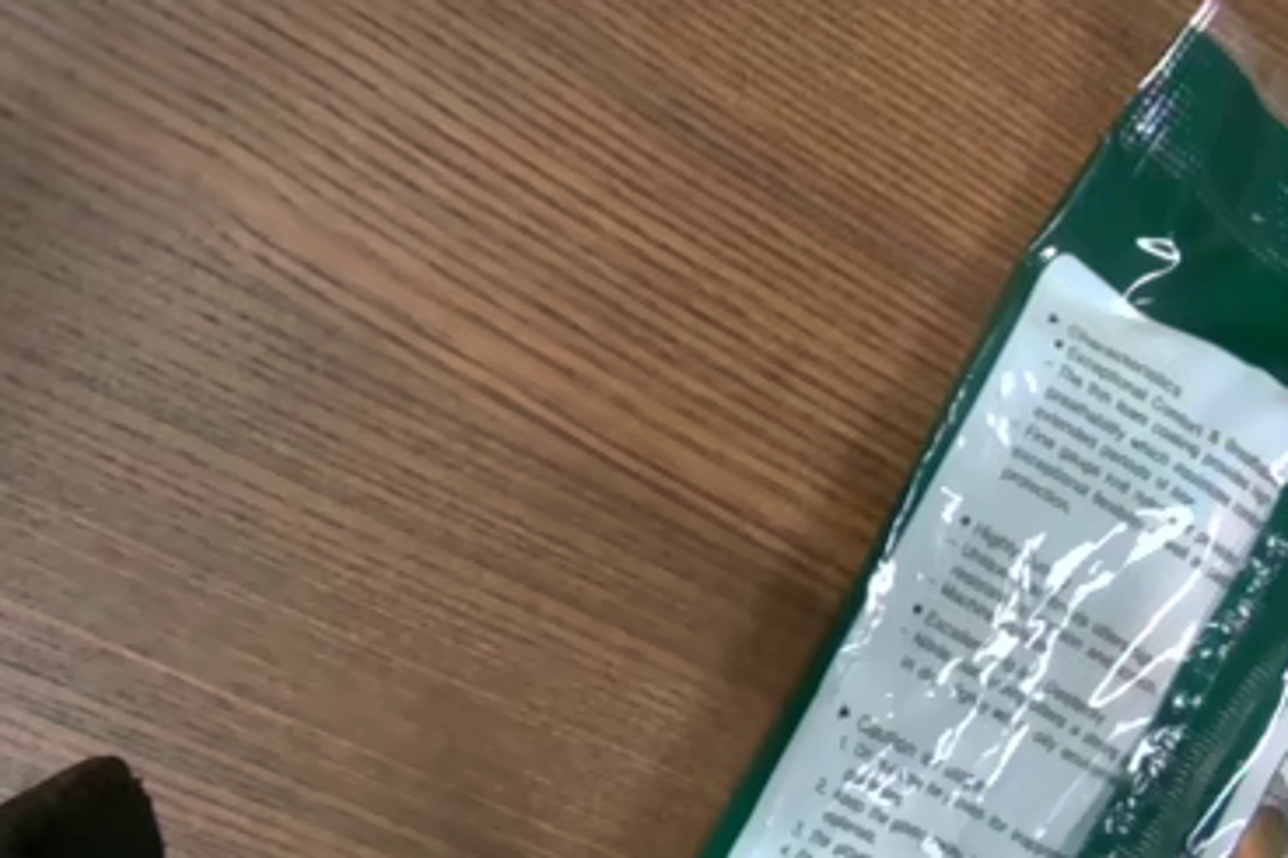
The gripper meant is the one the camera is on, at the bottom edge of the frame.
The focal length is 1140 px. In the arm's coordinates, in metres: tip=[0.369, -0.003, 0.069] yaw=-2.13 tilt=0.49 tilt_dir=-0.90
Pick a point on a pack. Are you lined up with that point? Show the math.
Pack: pixel (1272, 660)
Spot straight below the gripper: (646, 637)
Error right in the picture ≈ 0.099 m
Error up in the picture ≈ -0.004 m
Picture right, in the arm's axes = (cos(yaw), sin(yaw)) = (cos(-2.13), sin(-2.13)) = (-0.531, -0.848)
Picture up, in the arm's axes = (-sin(yaw), cos(yaw)) = (0.848, -0.531)
Move = error right · picture right + error up · picture up = 0.099 · (-0.531, -0.848) + (-0.004) · (0.848, -0.531) = (-0.056, -0.082) m
New position = tip + move = (0.369, -0.003) + (-0.056, -0.082) = (0.313, -0.085) m
Length of the move = √((-0.056)² + (-0.082)²) = 0.099 m
Lined up (within 0.02 m)? 0.099 ≥ 0.02, so no
